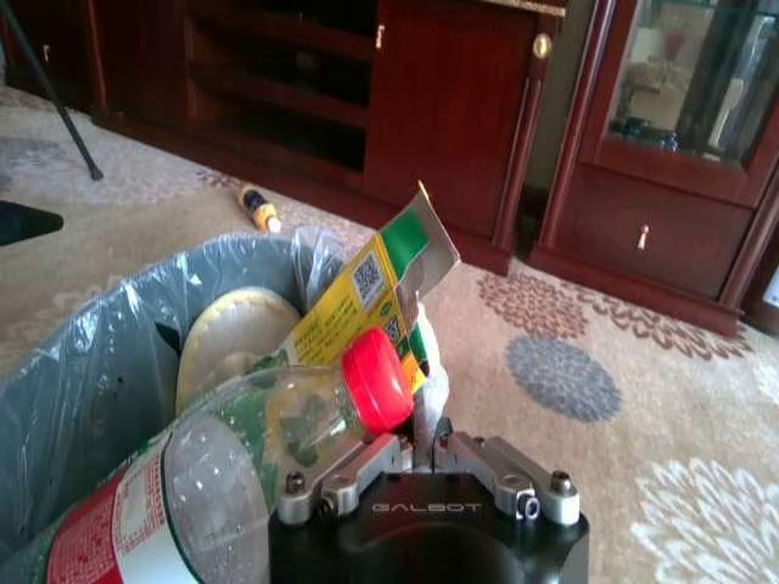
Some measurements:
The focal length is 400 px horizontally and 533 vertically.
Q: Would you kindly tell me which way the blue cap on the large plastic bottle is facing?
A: The cap on the large plastic bottle is red, not blue, and it faces to the right.
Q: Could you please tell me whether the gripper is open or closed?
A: Closed, or nearly closed
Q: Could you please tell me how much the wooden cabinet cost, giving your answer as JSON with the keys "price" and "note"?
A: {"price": null, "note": "The price of the cabinet can't be told from the photo."}
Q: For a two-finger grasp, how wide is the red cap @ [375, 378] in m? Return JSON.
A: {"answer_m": 0.023}
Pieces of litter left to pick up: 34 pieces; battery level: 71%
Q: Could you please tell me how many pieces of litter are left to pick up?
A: 34 pieces
